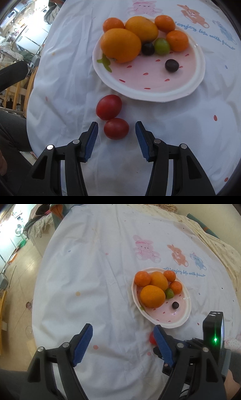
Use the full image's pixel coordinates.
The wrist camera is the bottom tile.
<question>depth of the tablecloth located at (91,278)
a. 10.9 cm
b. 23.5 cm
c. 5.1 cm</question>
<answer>b. 23.5 cm</answer>
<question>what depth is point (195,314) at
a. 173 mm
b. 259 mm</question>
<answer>b. 259 mm</answer>
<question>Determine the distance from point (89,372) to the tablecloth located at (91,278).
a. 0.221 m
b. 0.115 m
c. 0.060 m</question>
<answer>a. 0.221 m</answer>
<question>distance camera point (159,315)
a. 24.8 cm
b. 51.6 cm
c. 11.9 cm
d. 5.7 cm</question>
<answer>a. 24.8 cm</answer>
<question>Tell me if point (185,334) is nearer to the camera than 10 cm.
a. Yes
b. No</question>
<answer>b. No</answer>
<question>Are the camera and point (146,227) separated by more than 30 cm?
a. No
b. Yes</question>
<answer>b. Yes</answer>
